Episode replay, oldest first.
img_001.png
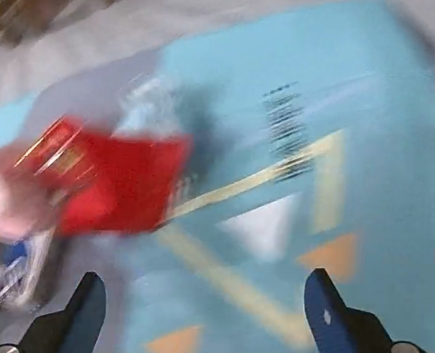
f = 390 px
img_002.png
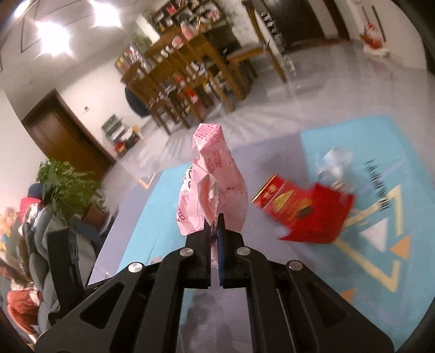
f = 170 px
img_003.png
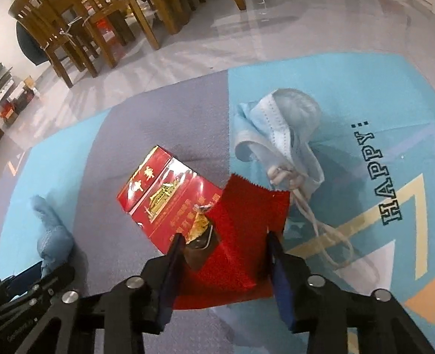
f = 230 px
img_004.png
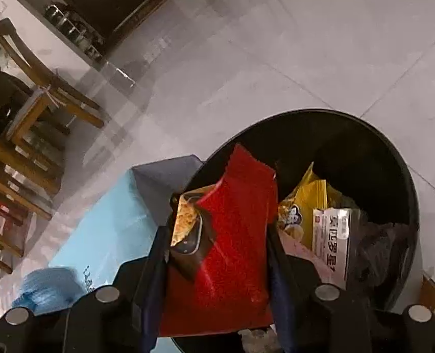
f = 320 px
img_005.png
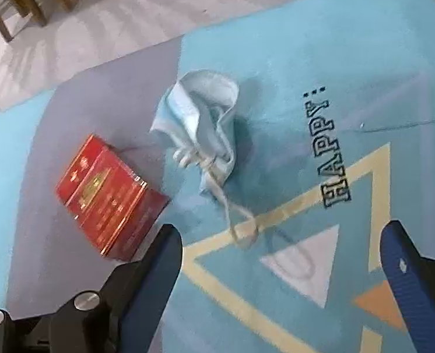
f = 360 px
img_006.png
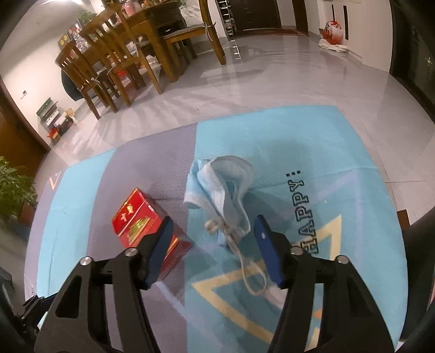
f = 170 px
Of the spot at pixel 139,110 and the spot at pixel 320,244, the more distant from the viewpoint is the spot at pixel 139,110.
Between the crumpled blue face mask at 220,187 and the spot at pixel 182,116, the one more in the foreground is the crumpled blue face mask at 220,187.
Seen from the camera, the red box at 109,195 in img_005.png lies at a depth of 23.6 cm.
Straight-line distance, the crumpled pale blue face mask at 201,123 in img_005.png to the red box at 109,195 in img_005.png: 8.2 cm.
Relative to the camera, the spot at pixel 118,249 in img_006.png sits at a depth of 16.7 cm.
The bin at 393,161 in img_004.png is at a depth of 19.5 cm.
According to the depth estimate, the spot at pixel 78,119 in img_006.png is 194.8 cm from the camera.
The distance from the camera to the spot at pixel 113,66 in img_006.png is 96.7 cm.
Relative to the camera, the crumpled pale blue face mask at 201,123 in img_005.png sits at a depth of 21.0 cm.
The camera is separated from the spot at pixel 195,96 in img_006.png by 100.3 cm.
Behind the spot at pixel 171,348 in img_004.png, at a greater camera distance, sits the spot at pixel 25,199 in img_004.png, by 121.2 cm.
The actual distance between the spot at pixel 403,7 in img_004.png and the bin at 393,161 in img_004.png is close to 88.6 cm.
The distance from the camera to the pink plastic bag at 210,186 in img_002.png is 13.4 cm.
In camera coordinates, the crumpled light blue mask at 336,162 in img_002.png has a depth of 18.8 cm.
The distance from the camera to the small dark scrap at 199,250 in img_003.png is 10.6 cm.
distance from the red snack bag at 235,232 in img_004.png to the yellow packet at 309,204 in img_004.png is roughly 19.0 cm
